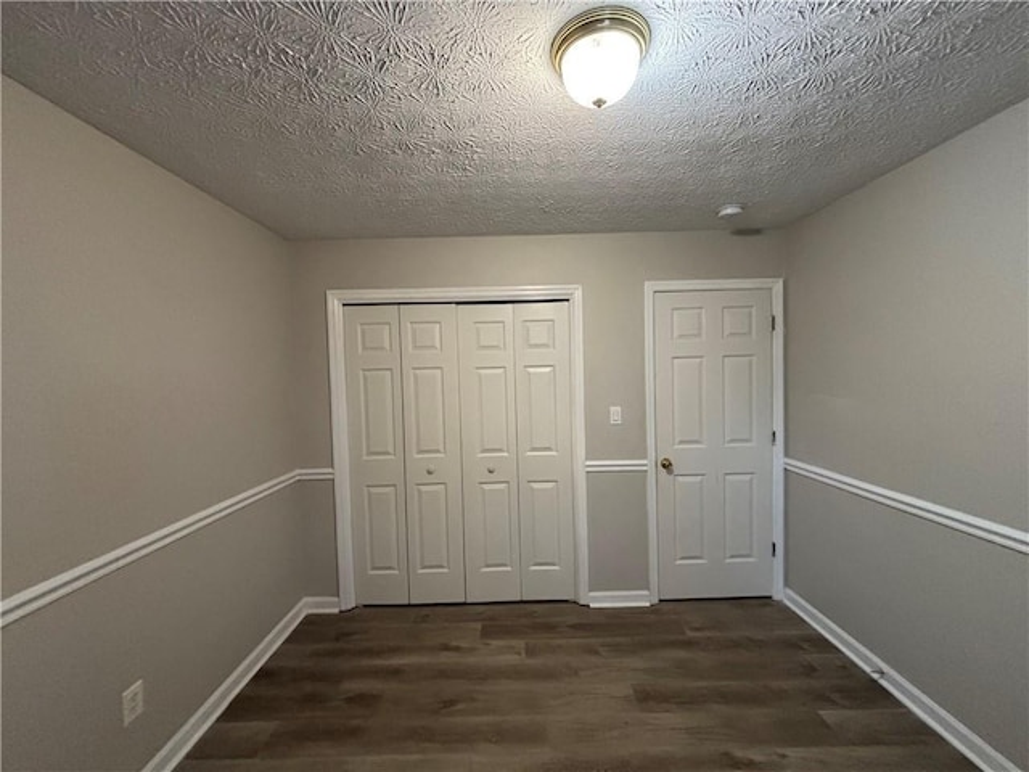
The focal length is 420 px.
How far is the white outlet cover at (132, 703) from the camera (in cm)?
147.0
